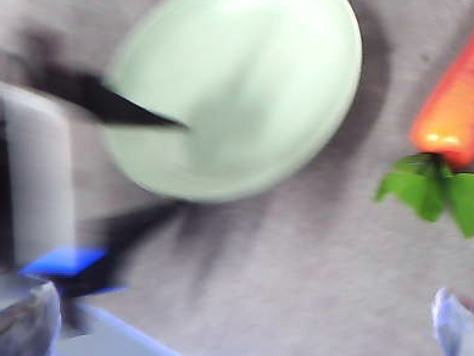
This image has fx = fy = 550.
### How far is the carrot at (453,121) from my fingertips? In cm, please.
approx 22.8 cm

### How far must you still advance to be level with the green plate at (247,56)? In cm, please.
32.1 cm more.

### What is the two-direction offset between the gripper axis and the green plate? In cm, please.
Translate 0.1 cm to the left and 2.1 cm up.

